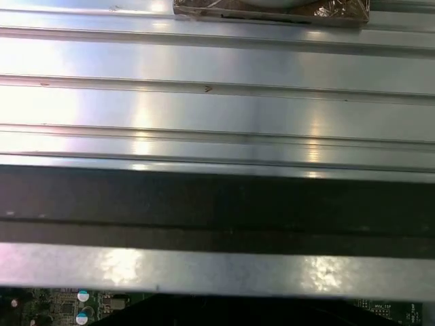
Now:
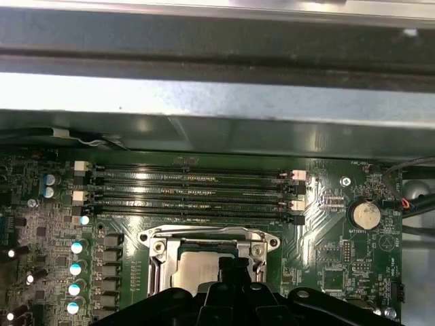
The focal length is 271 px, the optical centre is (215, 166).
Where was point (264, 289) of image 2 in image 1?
out of view
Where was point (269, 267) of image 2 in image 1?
hidden
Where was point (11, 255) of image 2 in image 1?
[14, 305]
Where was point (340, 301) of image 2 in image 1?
on the gripper
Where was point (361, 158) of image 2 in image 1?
hidden
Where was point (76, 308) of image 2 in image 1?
out of view
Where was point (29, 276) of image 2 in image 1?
out of view
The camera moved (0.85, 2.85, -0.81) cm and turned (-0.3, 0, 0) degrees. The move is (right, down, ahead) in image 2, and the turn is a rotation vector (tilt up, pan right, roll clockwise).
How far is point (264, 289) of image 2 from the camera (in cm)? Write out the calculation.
Same point in image 1: out of view, so can't triangulate
Depth ≈ 11.4 cm
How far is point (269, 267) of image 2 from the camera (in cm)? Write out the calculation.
Same point in image 1: hidden, so can't triangulate
Depth ≈ 19.5 cm
